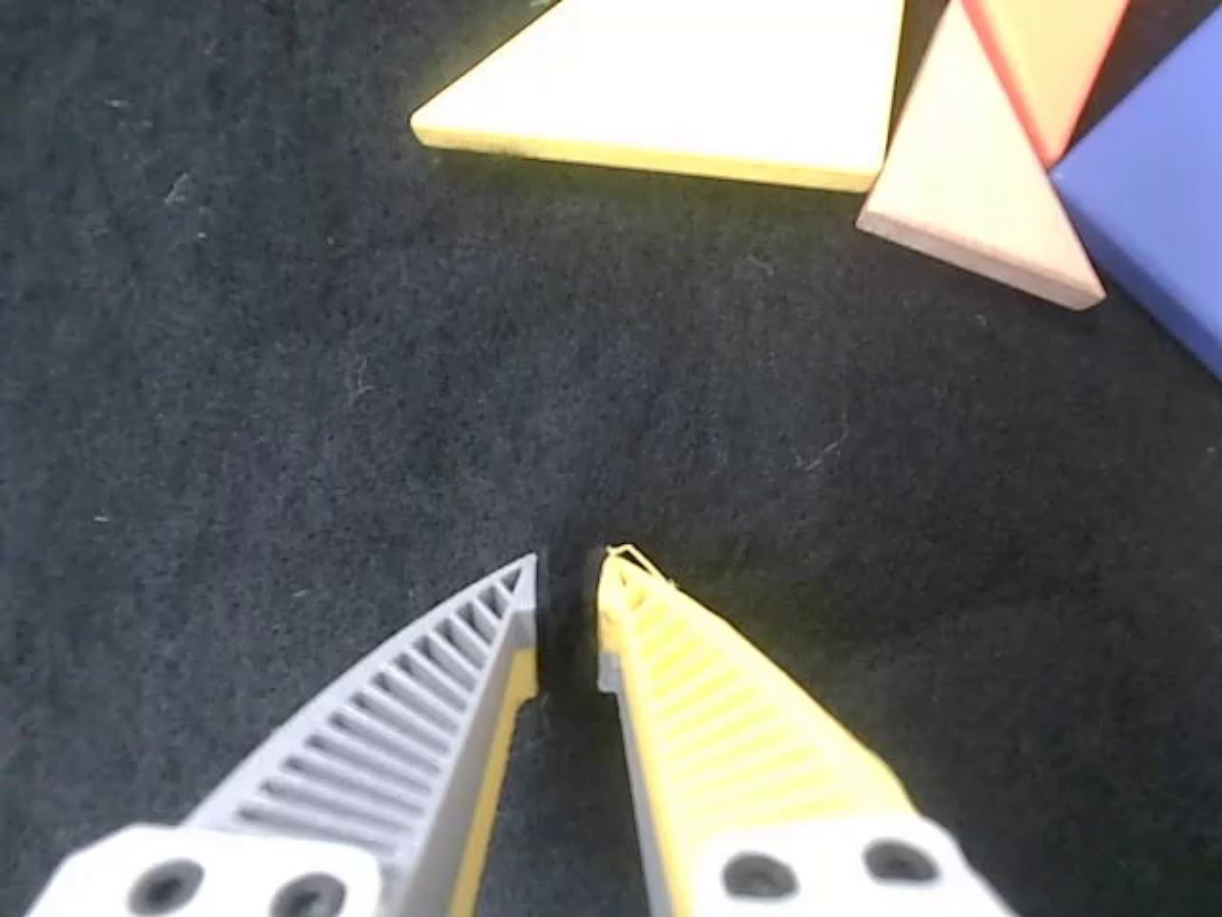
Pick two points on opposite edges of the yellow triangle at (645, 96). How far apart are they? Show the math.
Real span ≈ 6.5 cm
Opposite edges: (434, 96), (892, 96)
Span in pixels = 892 - 434 = 458 px
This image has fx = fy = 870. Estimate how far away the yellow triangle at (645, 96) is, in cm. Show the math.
Distance from the camera = focal length * real span / span in pixels = 870 * 6.5 / 458 = 12.3 cm
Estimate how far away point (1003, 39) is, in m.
0.123
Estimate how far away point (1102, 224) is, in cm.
12.1
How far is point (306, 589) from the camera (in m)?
0.132
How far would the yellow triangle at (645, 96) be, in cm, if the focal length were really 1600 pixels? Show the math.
Distance from the camera = focal length * real span / span in pixels = 1600 * 6.5 / 458 = 22.7 cm
